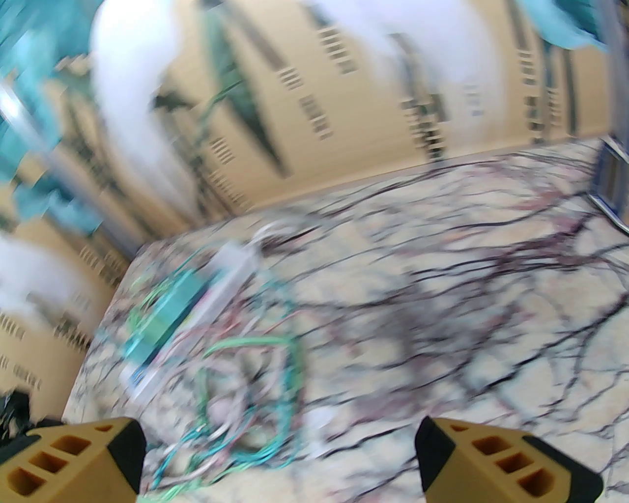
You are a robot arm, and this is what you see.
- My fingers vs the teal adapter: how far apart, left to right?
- Left: 160 mm.
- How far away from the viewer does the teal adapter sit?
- Around 464 mm.
